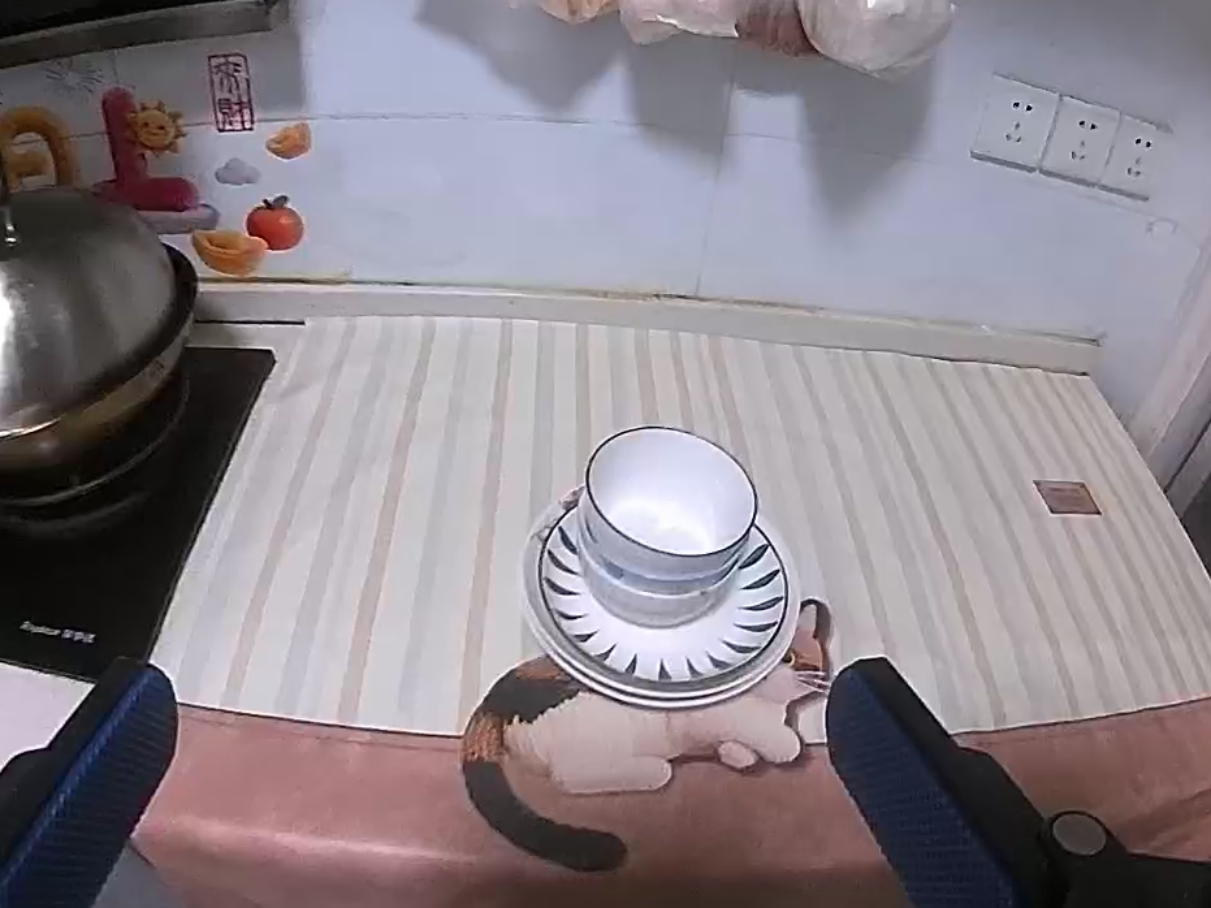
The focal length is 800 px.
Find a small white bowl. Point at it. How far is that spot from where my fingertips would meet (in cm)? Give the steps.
Where the fingertips would meet: at (496, 637), depth ≈ 13.1 cm
Small white bowl: at (669, 507), depth ≈ 52.0 cm
Ahead = object depth - fingertip depth = 52.0 - 13.1 = 38.9 cm
Right of the fingertips ≈ 11.4 cm
Down from the fingertips ≈ 1.7 cm
Straight-line distance = sqrt(ahead^2 + right^2 + down^2) = sqrt(38.9^2 + 11.4^2 + 1.7^2) = 40.6 cm
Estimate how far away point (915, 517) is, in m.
0.637
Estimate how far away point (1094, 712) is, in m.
0.477
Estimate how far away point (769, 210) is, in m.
0.730
